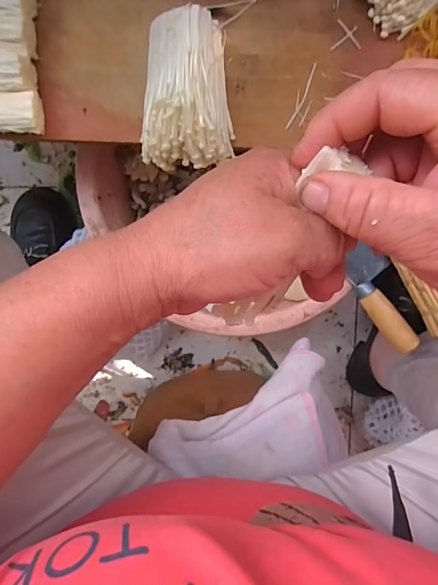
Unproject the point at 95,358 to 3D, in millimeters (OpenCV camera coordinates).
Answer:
(-58, 31, 188)

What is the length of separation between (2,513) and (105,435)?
0.367 ft

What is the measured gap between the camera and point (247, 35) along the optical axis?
35.8cm

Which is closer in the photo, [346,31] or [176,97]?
[176,97]

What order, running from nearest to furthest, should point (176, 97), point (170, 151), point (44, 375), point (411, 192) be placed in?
point (411, 192) → point (44, 375) → point (176, 97) → point (170, 151)

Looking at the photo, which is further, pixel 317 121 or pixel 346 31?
pixel 346 31

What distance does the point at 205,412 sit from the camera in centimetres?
47.3

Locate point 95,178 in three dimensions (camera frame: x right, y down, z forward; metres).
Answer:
(-0.149, -0.137, 0.479)

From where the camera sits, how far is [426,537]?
298 millimetres

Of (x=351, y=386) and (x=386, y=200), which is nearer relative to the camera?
(x=386, y=200)

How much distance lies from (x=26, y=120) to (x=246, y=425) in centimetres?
36.1

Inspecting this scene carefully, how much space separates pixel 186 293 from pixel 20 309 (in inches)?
2.71

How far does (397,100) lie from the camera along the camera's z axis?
15.1 cm

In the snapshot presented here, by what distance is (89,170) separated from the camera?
0.474 m

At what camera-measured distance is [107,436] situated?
361 mm

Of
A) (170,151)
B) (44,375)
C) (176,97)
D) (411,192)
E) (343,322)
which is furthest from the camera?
(343,322)

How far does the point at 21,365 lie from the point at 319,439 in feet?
1.241

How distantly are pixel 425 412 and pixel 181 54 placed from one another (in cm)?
41.8

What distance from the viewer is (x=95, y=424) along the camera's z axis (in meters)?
0.354

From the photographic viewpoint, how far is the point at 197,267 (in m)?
0.168

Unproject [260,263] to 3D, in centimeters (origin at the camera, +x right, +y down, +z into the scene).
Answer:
(1.7, -1.2, 16.9)

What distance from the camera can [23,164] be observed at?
62.1 centimetres

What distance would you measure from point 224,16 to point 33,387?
347 millimetres
